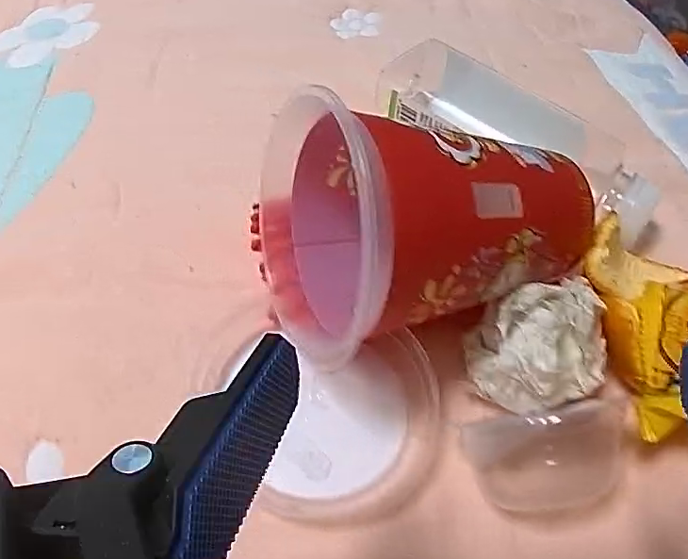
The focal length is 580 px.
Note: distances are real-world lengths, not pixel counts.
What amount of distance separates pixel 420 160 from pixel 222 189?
6.28 inches

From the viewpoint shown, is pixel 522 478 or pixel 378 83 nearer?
pixel 522 478

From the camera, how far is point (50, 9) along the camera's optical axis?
0.416m

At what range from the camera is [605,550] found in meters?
0.194

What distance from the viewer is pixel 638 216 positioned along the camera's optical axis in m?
0.256

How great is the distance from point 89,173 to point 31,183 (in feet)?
0.127

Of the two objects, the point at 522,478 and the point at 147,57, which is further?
the point at 147,57

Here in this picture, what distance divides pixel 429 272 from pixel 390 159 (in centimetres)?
3.6

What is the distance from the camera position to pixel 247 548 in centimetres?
19.9

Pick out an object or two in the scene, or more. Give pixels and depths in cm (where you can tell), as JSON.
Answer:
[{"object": "crumpled paper wad", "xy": [539, 344], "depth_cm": 19.0}, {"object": "pink quilt", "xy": [108, 132], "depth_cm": 32.8}, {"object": "clear lid", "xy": [346, 434]}, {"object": "red cup", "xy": [434, 229], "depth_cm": 17.0}, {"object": "clear plastic cup", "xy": [486, 104]}]

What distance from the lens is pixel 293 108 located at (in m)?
0.196

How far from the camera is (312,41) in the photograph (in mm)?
391

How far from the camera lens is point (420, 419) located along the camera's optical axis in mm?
231

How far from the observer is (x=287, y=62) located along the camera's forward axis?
37.3 centimetres

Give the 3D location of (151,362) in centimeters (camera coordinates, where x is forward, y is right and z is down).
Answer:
(24.4, -8.5, 3.8)

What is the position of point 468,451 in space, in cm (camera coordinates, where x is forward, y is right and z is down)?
(22.3, 4.7, 7.0)

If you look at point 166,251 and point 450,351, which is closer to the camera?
point 450,351

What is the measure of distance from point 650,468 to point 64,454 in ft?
0.801
